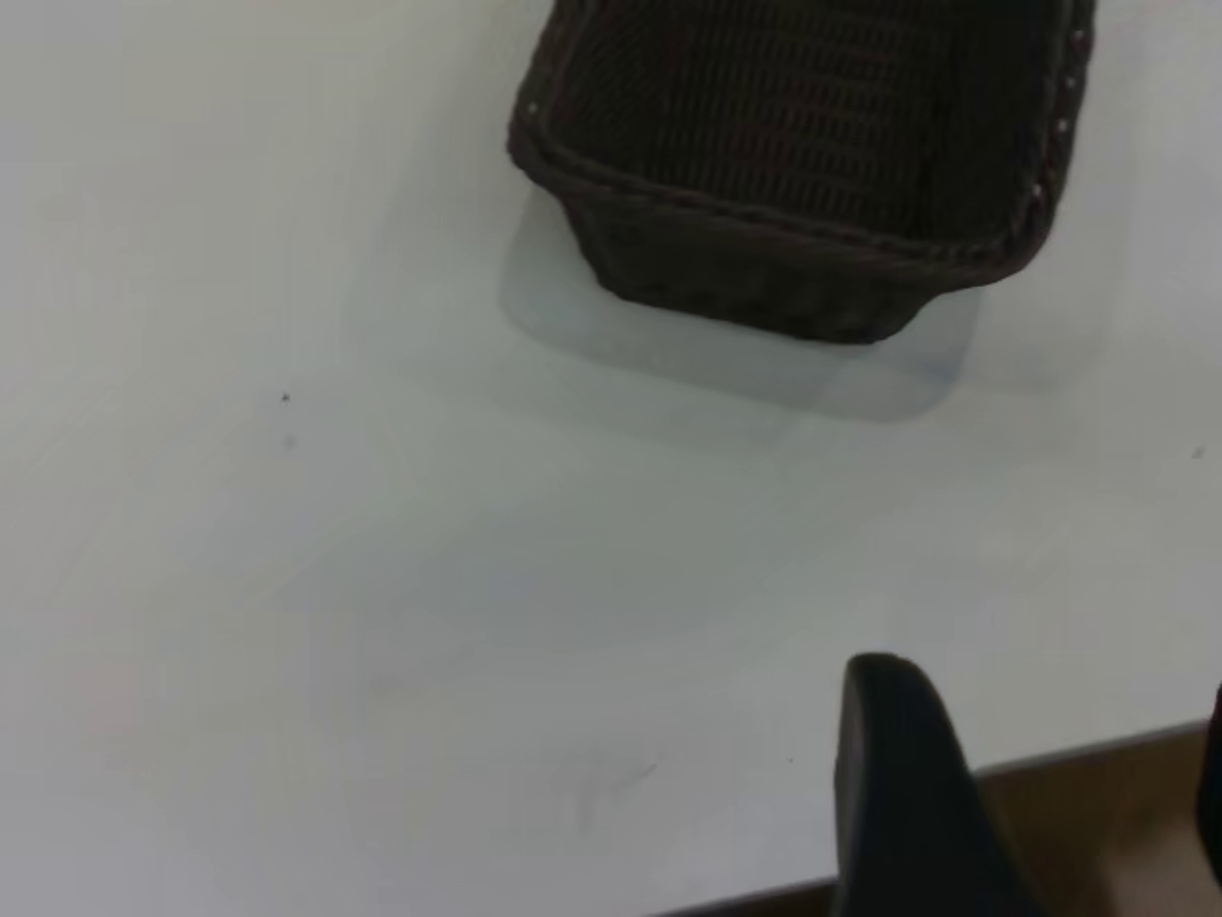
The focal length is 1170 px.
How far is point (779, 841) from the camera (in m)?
0.419
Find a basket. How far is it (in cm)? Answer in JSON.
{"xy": [812, 172], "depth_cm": 53.0}
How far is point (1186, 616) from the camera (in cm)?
45.4
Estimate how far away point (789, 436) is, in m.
0.489
